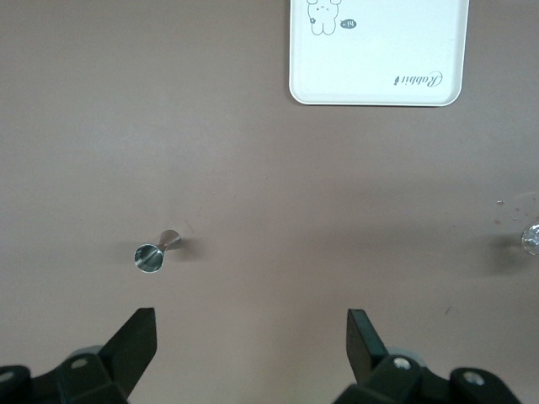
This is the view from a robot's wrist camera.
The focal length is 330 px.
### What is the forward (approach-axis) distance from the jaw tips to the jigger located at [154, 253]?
35.6 centimeters

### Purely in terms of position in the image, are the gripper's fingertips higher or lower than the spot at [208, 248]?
lower

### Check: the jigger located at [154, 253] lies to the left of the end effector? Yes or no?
yes

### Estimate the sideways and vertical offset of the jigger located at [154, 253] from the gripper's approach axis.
17.9 centimeters left; 4.7 centimeters down

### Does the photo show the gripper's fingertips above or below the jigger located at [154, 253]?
below

